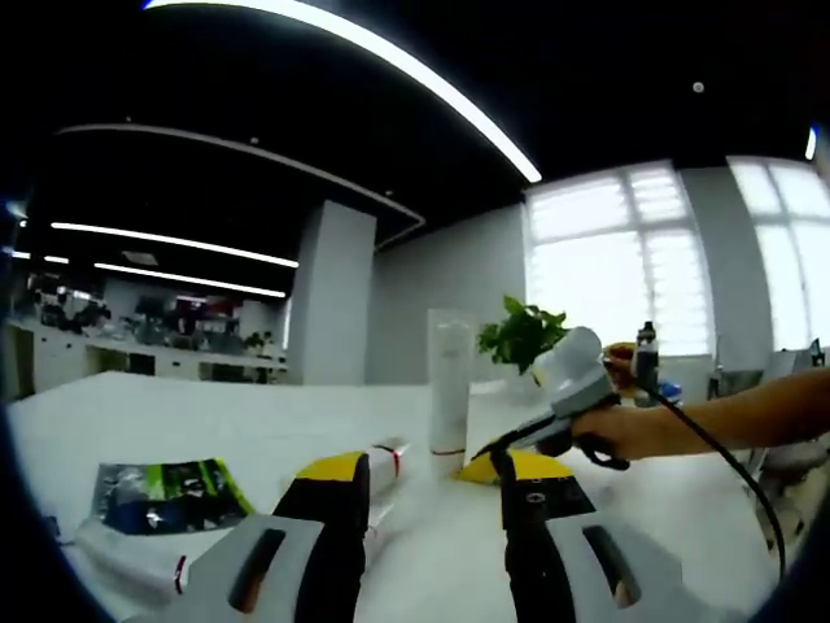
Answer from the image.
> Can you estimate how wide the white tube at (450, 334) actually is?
4.0 cm
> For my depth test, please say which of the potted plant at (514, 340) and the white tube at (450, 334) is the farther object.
the potted plant
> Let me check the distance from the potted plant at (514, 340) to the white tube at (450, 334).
64.3 cm
